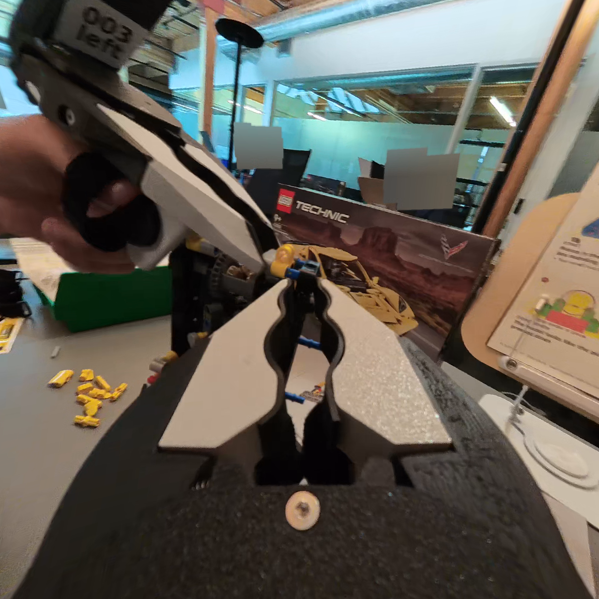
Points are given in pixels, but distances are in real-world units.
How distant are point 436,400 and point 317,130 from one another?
223.58 inches

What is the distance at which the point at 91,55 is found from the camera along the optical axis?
17.6cm

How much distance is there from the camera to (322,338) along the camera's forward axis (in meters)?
0.110

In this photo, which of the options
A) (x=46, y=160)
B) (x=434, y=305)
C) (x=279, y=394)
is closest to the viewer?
(x=279, y=394)

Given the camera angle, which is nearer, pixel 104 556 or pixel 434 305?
pixel 104 556

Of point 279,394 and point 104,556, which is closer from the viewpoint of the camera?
point 104,556

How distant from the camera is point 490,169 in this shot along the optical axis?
353.7cm

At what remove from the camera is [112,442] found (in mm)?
64

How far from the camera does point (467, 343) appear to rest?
1.246ft

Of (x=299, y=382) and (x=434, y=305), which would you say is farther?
(x=299, y=382)

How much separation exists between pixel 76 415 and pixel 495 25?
4.549 m

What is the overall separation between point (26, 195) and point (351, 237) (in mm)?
382

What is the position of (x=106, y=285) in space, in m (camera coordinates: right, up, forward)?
(-0.289, 0.019, 0.447)

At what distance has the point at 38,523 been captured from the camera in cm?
22.6

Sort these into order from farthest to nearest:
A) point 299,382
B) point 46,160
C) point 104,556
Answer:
point 299,382 > point 46,160 > point 104,556

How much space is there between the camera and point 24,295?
525 millimetres

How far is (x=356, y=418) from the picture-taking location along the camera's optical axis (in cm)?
6.8

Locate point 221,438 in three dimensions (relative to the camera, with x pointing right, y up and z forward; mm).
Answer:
(-17, -31, 64)

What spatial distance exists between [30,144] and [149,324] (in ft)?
1.288

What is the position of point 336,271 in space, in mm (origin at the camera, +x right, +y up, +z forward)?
(65, 45, 496)

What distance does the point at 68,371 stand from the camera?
0.368 m

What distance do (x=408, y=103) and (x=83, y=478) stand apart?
4910 millimetres

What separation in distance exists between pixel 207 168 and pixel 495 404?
55.2cm
